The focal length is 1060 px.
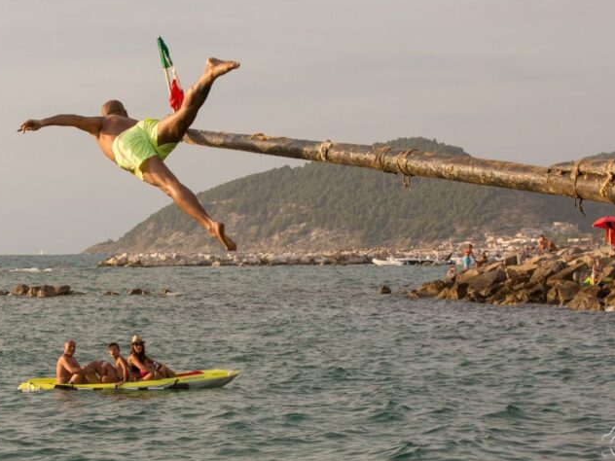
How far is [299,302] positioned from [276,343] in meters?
24.0

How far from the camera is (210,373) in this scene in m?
26.9

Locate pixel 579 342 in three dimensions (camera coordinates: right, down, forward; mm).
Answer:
(9130, 3776, 35969)

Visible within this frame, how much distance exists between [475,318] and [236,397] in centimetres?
2348

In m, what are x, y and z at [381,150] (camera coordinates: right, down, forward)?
(0.35, -0.38, 5.06)

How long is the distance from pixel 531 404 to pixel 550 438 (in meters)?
4.00

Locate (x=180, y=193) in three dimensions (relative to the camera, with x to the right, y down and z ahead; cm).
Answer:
(-59, -17, 490)

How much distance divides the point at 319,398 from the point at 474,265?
47.6 meters

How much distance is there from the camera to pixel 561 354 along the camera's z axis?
109ft

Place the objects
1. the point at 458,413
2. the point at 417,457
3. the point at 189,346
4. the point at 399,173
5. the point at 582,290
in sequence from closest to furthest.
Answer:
the point at 399,173 → the point at 417,457 → the point at 458,413 → the point at 189,346 → the point at 582,290

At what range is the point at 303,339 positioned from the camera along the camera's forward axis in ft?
130

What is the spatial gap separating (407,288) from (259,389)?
53558 millimetres

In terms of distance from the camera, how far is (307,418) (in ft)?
72.5

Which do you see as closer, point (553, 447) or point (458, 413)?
point (553, 447)

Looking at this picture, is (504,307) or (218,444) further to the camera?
(504,307)

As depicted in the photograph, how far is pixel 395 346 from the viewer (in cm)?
3654

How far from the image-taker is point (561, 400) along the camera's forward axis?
964 inches

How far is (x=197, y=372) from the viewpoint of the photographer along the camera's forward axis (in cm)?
2691

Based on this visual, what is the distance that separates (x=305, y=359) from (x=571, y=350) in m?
8.49

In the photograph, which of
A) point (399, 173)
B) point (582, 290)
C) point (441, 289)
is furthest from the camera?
point (441, 289)

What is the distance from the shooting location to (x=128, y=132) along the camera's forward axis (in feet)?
17.0

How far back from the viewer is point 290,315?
52506mm

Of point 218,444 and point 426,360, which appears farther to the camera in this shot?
point 426,360
